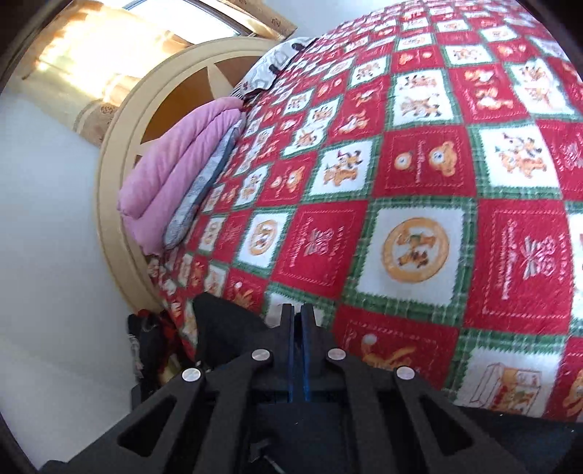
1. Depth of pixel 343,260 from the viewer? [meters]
about 0.182 meters
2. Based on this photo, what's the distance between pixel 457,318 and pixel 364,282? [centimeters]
about 7.4 centimeters
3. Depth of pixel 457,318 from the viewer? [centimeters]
about 10.5 centimeters
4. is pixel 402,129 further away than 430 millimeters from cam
no
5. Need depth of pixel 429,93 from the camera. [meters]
about 0.183 meters
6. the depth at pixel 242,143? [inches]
about 22.5 inches
